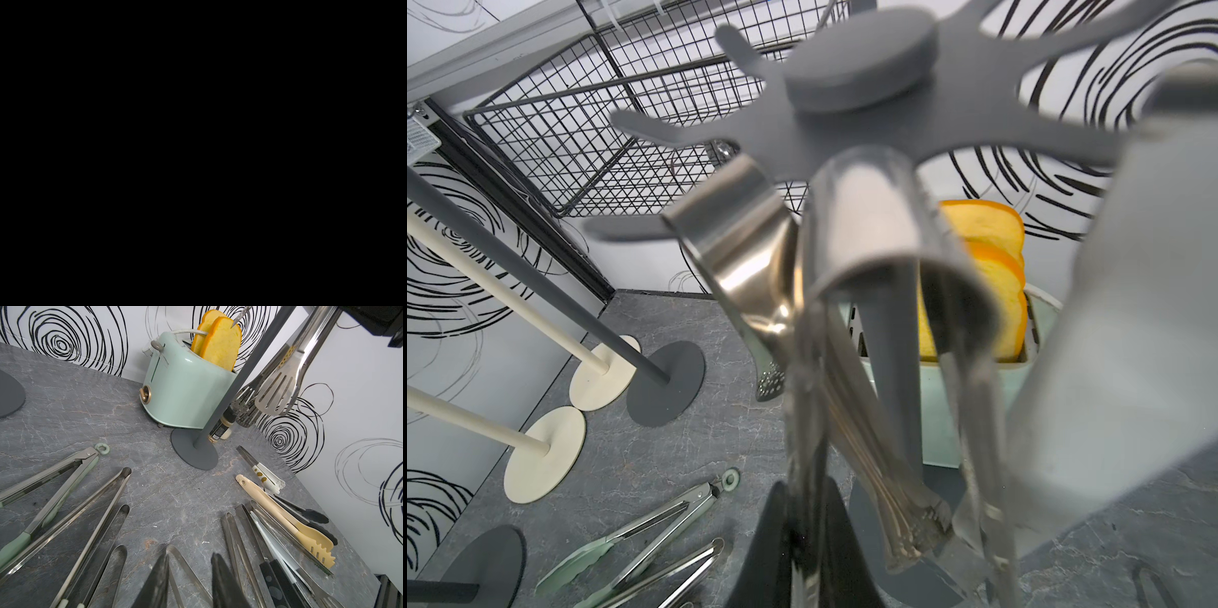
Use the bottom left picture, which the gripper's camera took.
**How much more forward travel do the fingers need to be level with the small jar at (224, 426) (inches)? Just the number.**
16

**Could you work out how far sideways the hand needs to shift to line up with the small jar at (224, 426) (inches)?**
4 to the right

